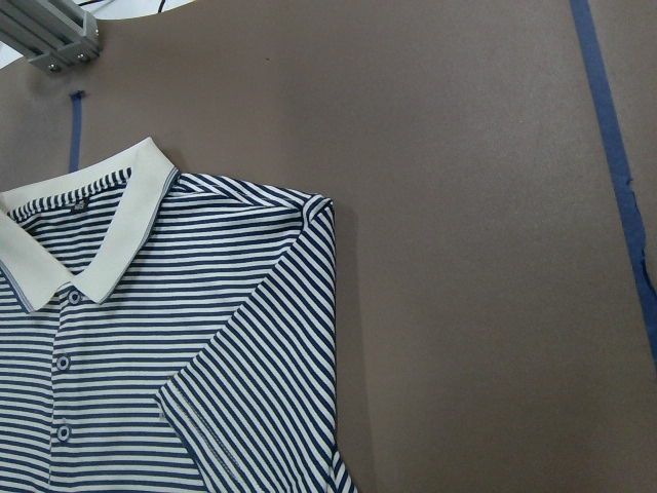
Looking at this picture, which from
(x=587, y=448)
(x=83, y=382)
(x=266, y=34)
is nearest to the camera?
(x=587, y=448)

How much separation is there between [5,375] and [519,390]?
383mm

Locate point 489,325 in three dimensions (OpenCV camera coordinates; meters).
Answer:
(0.092, 0.046, 0.275)

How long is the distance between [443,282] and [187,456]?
0.663ft

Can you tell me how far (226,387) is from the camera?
1.032 ft

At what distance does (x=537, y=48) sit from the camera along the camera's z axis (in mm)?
301

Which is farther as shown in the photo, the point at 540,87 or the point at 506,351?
the point at 540,87

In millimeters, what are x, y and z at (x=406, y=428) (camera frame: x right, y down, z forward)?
(44, 107, 276)

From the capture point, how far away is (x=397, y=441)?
0.28 m

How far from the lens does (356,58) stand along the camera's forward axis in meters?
0.34

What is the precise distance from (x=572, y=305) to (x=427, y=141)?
5.23 inches

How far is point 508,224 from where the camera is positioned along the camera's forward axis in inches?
11.16

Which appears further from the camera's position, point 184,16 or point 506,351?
point 184,16

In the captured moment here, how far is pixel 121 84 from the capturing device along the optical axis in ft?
1.36

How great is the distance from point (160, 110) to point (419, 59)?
0.21 meters

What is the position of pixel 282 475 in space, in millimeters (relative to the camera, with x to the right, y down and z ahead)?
(-28, 139, 287)

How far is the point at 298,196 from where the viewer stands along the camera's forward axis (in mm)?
322

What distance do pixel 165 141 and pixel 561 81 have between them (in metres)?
0.29

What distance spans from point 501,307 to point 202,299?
19.9 cm

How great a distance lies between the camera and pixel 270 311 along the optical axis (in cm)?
31.5

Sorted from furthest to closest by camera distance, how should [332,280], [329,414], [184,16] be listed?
[184,16], [332,280], [329,414]

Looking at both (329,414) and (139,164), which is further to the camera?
(139,164)

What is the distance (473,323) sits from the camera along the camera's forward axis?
278 mm
